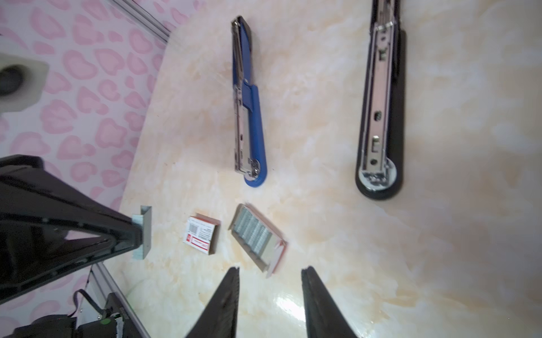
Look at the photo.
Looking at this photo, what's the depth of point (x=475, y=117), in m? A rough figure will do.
about 0.14 m

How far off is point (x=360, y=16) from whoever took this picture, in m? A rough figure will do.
about 0.22 m

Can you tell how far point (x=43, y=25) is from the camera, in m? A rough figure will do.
about 0.49 m

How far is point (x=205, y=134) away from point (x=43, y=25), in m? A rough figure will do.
about 0.55 m

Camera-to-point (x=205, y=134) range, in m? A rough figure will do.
about 0.36 m

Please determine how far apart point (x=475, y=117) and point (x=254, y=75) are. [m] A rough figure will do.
about 0.27 m

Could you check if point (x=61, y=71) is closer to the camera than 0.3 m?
nope

